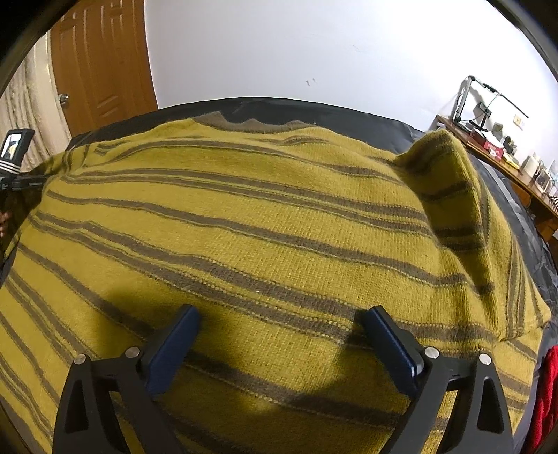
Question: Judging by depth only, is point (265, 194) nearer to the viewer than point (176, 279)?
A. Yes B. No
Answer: B

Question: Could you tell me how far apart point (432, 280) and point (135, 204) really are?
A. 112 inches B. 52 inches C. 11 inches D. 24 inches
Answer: C

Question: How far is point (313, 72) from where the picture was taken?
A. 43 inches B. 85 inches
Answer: A

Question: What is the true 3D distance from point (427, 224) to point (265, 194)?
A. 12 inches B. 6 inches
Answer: B

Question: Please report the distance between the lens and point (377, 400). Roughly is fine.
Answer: 4 inches

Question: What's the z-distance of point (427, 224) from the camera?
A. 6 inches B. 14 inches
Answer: A

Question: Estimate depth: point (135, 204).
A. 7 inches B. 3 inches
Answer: A

